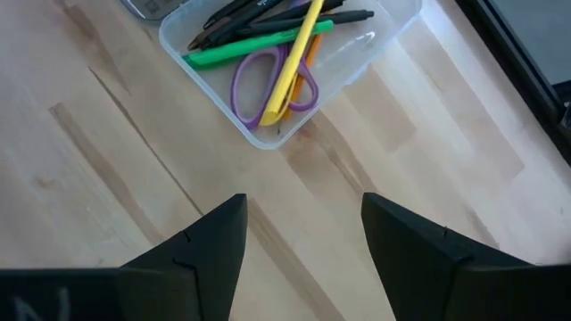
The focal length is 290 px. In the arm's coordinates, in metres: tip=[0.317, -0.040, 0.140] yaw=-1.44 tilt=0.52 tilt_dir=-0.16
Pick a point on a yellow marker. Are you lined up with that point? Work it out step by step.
Yellow marker: pixel (294, 62)
Where the gripper would land: (267, 204)
Gap right in the picture ≈ 0.019 m
Gap up in the picture ≈ 0.122 m
Picture right, in the arm's axes = (cos(yaw), sin(yaw)) = (cos(-1.44), sin(-1.44)) = (0.130, -0.991)
Picture up, in the arm's axes = (-sin(yaw), cos(yaw)) = (0.991, 0.130)
Move = gap right × picture right + gap up × picture up = 0.019 × (0.130, -0.991) + 0.122 × (0.991, 0.130) = (0.123, -0.003) m
Goal = tip + move = (0.317, -0.040) + (0.123, -0.003) = (0.440, -0.043) m
Length of the move = √(0.123² + (-0.003)²) = 0.123 m
Lined up (within 0.02 m)? 0.123 ≥ 0.02, so no
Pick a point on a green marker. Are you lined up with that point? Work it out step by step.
Green marker: pixel (260, 45)
Where the gripper would land: (267, 204)
Gap right in the picture ≈ -0.011 m
Gap up in the picture ≈ 0.138 m
Picture right, in the arm's axes = (cos(yaw), sin(yaw)) = (cos(-1.44), sin(-1.44)) = (0.130, -0.991)
Picture up, in the arm's axes = (-sin(yaw), cos(yaw)) = (0.991, 0.130)
Move = gap right × picture right + gap up × picture up = -0.011 × (0.130, -0.991) + 0.138 × (0.991, 0.130) = (0.135, 0.029) m
Goal = tip + move = (0.317, -0.040) + (0.135, 0.029) = (0.452, -0.011) m
Length of the move = √(0.135² + 0.029²) = 0.138 m
Lined up (within 0.02 m)? 0.138 ≥ 0.02, so no
